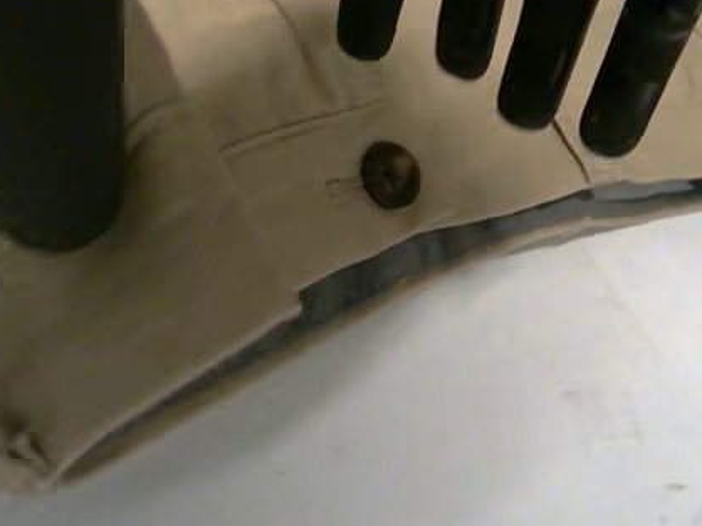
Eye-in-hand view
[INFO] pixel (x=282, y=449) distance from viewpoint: 0.154 meters
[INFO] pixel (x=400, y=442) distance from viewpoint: 0.168 meters
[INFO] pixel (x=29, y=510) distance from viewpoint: 0.129 meters
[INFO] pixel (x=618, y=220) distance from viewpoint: 0.245 meters
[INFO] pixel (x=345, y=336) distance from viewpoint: 0.175 meters
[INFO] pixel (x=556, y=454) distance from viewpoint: 0.188 meters
